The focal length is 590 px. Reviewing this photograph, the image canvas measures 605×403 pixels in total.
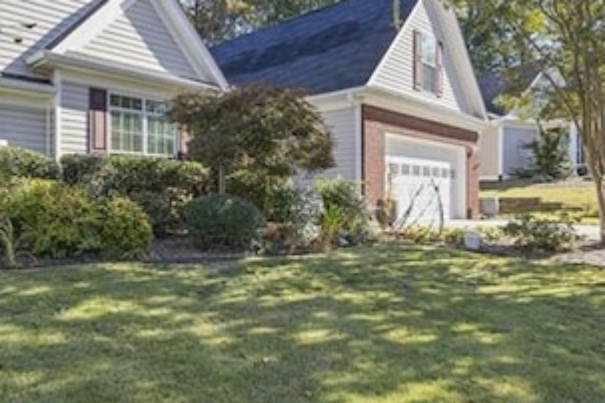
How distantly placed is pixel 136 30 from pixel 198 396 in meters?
9.96

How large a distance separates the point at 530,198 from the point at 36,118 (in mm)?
18178

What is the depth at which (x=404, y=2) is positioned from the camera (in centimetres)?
1685

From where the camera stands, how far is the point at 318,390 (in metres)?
3.67

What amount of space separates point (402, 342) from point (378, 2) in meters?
14.5

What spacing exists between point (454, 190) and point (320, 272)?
12.8 m

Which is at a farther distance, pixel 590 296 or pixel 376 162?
pixel 376 162

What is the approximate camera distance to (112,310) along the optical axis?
198 inches

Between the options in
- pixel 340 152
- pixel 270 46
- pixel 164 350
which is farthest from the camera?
pixel 270 46

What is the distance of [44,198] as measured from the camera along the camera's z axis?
7.44 m

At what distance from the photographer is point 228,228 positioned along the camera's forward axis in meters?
8.87

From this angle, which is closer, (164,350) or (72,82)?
(164,350)

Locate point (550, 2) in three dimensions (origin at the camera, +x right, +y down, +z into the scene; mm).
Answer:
(4018, -3353, 11007)

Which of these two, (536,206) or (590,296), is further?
(536,206)

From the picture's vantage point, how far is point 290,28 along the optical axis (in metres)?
19.4

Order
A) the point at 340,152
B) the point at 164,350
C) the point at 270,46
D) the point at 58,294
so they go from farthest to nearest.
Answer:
the point at 270,46 > the point at 340,152 > the point at 58,294 > the point at 164,350

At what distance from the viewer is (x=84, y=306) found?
199 inches

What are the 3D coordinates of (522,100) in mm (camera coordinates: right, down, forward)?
(4182, -2007, 12869)

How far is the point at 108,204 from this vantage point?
7.94 meters

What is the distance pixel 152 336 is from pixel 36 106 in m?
7.67

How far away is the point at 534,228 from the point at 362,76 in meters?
5.95

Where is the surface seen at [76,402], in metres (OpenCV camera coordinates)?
(-1.26, 1.12, 3.14)

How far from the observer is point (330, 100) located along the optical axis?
15171 mm
